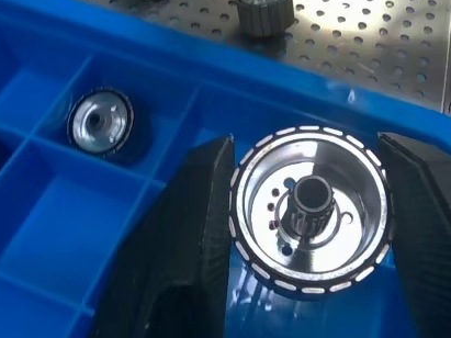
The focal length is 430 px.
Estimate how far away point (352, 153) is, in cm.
10.3
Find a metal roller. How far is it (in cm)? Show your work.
Location: (309, 224)
Edges: (311, 126), (311, 293)
Span in the image = 293 - 126 = 167 px
Physical span ≈ 3.8 cm
Distance = focal length × physical span / span in the image = 430 × 3.8 / 167 = 9.8 cm
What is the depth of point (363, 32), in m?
0.291
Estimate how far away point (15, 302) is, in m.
0.171
